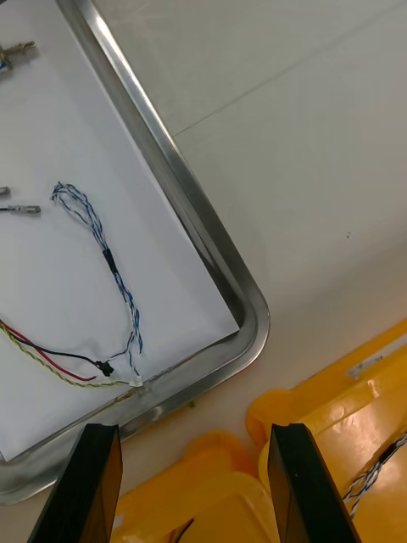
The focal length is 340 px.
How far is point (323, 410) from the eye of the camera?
21.3 cm

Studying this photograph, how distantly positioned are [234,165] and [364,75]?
130 mm

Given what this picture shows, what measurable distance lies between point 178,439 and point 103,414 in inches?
2.60

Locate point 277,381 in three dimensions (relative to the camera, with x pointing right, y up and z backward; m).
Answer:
(0.068, -0.092, -0.280)

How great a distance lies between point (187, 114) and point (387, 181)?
17.3 centimetres

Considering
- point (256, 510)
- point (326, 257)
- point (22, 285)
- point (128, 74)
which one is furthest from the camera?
point (326, 257)

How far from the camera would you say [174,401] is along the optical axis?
0.24m

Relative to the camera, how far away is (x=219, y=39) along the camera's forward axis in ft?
0.84

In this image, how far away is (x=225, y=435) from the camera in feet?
0.91

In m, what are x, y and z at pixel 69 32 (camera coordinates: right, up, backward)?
(-0.095, 0.178, -0.247)

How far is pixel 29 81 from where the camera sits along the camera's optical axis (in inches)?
9.70

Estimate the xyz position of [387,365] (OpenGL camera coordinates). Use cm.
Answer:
(12.5, -6.1, -21.7)

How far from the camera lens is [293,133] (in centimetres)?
26.7

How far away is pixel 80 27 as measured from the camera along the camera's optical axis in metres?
0.24

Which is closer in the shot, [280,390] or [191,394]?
[191,394]

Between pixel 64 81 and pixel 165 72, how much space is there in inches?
3.03

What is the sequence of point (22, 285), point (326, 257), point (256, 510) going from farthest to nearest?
1. point (326, 257)
2. point (22, 285)
3. point (256, 510)

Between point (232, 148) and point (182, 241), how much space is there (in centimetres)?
8.3

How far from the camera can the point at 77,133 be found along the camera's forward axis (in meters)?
0.25

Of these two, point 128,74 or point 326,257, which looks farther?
point 326,257

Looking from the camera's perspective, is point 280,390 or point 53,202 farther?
point 280,390

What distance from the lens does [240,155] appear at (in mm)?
265

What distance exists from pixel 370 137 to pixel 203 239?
16.1 centimetres
